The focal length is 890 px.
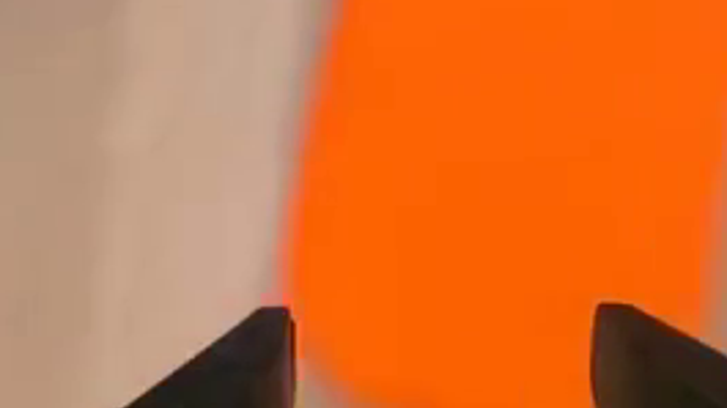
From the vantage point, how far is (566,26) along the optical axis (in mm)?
218

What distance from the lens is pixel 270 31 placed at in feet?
0.75

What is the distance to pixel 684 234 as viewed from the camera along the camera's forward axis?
20.6 centimetres

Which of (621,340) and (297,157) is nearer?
(621,340)

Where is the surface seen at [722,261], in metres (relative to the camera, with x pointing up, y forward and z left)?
(-0.013, 0.204, -0.082)

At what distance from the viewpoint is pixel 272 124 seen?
0.22m

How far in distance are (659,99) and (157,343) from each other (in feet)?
0.44

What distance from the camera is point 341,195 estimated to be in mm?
217

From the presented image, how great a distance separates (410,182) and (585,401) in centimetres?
6.5

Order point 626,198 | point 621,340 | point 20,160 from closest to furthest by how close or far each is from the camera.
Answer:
point 621,340
point 626,198
point 20,160

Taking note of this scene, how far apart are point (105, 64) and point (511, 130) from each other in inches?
4.19

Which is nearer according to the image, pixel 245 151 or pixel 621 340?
pixel 621 340

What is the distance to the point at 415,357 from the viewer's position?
0.683 ft

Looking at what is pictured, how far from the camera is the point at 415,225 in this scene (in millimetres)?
214

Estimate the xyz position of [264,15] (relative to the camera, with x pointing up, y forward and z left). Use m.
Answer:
(0.049, 0.229, 0.026)

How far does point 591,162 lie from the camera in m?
0.21

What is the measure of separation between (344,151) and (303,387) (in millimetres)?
57

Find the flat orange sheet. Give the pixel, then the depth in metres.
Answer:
(541, 173), 0.212 metres
